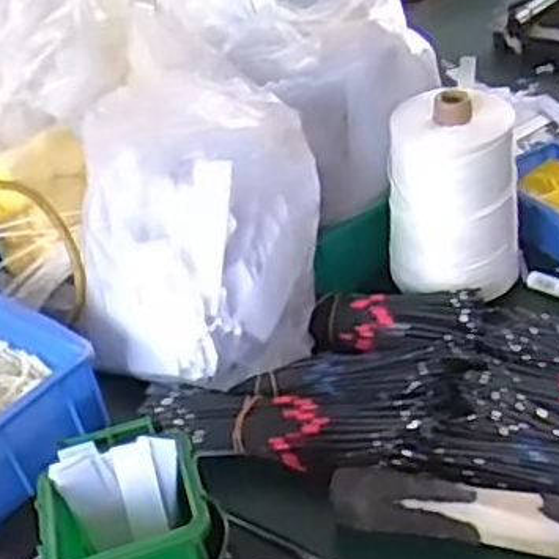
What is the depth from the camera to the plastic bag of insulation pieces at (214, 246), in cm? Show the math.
Opposite edges: (200, 73), (200, 384)
True size across the line of sight ≈ 23.3 cm
Size in the image = 384 - 73 = 311 px
Focal length ≈ 890 px
Depth = focal length * true size / size in the image = 890 * 23.3 / 311 = 66.7 cm
